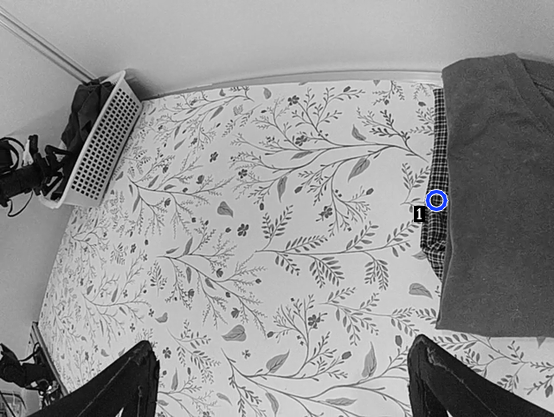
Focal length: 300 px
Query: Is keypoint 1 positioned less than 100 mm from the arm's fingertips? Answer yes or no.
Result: No
